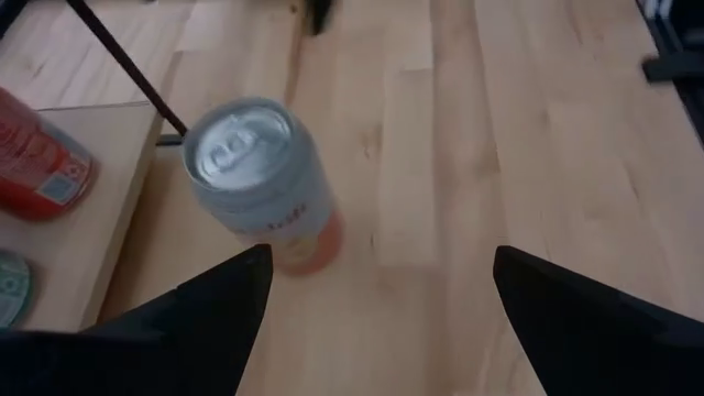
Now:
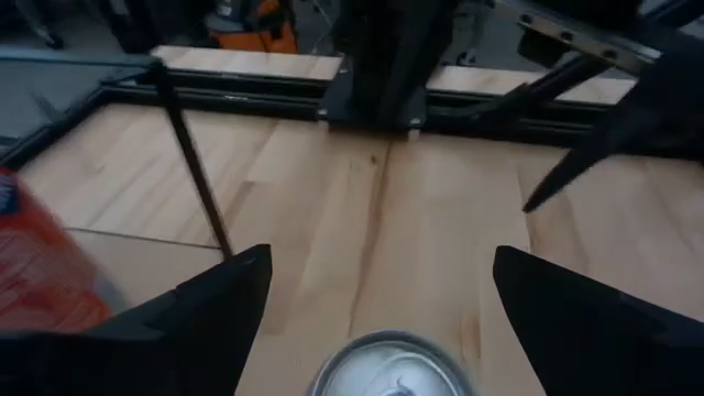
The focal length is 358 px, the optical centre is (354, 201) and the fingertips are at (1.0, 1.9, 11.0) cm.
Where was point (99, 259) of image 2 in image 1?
[64, 128]
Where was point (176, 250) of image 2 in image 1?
[127, 111]
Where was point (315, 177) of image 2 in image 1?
[239, 35]
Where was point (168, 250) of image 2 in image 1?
[120, 112]
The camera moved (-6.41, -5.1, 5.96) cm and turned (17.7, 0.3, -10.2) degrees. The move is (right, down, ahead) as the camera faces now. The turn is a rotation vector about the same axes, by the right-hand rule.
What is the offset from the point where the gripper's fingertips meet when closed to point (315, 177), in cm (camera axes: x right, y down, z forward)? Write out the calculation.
Same point in image 1: (239, 35)
Lens distortion: small
Without the rotation = (239, 35) rotated by (-17.7, -0.3, 10.2) degrees = (267, 140)
Parallax in x = 267 − 315 = -48 px
Pixels from centre = 267 − 354 = -87 px
Depth = (focal length × move right − pixels from centre × move ahead) ÷ parallax = (358 × (-6.41) − (-87) × 5.96) ÷ (-48) = (-2294.78 − (-518.52)) ÷ (-48) = -1776.26 ÷ (-48) = 37.0 cm
Right of the camera = (x − centre x) × depth ÷ focal length = (315 − 354) × 37.0 ÷ 358 = -4.0 cm
Down from the camera = (y − centre y) × depth ÷ focal length = (177 − 201) × 37.0 ÷ 358 = -2.5 cm
From the fingertips = (right, down, depth) − fingertips = (-4.0, -2.5, 37.0) − (1.0, 1.9, 11.0) = (-5.0, -4.4, 26.0) cm
Between the fingers? no
